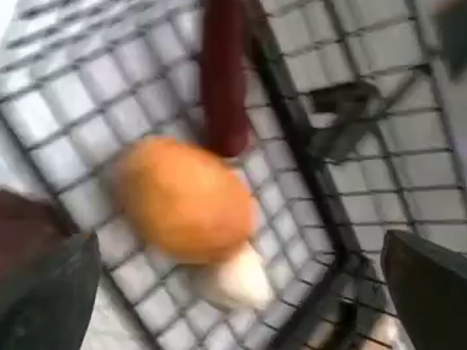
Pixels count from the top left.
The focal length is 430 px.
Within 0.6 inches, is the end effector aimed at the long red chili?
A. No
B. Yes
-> A. No
